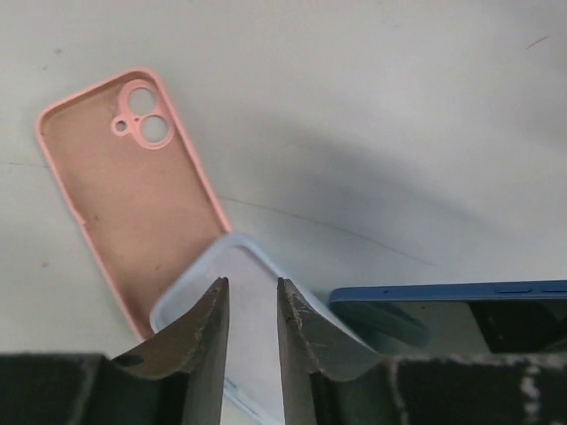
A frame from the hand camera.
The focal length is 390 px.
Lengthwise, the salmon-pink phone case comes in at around 12 centimetres.
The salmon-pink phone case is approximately 8 centimetres in width.
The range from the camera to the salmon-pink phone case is 22 centimetres.
